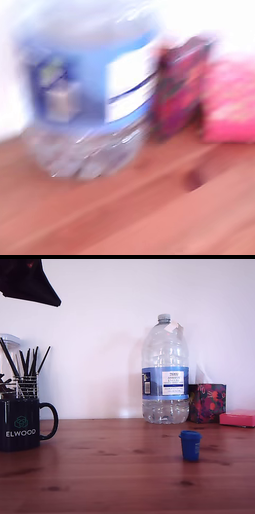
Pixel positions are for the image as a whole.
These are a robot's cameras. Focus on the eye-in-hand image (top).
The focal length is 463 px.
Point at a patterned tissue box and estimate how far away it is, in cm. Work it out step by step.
Position in the image: (180, 85)
Edge pixels: (165, 139), (189, 38)
Size in pixels = √((189 - 165)² + (139 - 38)²) = 104 px
True size ≈ 13.5 cm
Depth = focal length × true size / size in pixels = 463 × 13.5 / 104 = 60.1 cm
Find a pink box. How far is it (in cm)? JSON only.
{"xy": [238, 103], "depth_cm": 66.5}
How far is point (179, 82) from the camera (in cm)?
59.8
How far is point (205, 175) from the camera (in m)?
0.600
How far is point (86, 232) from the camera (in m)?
0.516
